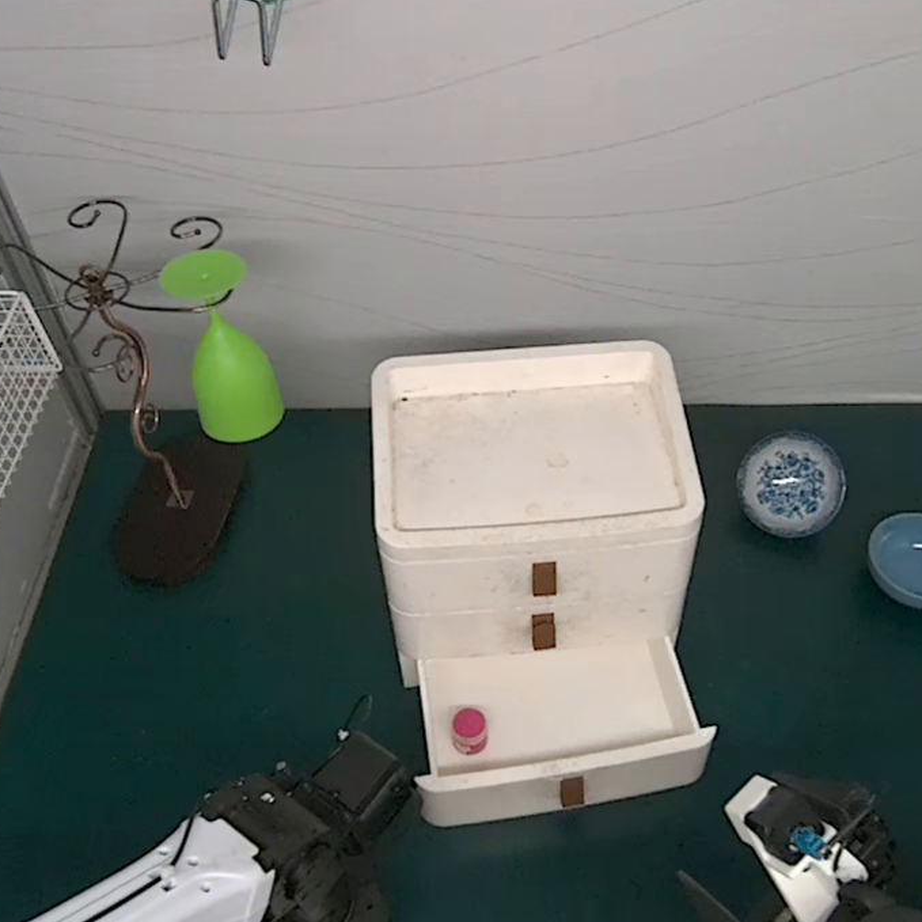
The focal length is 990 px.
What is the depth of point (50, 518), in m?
1.180
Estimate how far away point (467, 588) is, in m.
0.847
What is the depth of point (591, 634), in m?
0.909
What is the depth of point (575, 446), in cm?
88.1
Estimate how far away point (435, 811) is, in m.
0.880
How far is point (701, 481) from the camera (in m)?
0.838
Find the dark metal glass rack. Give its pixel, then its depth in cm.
(163, 532), 110.1 cm
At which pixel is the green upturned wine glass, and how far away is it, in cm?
(235, 395), 94.5 cm
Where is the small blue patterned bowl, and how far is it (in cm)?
(793, 485), 113.8 cm
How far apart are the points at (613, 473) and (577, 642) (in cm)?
16.5
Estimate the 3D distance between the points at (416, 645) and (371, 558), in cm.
13.3
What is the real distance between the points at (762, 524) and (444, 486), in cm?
43.3
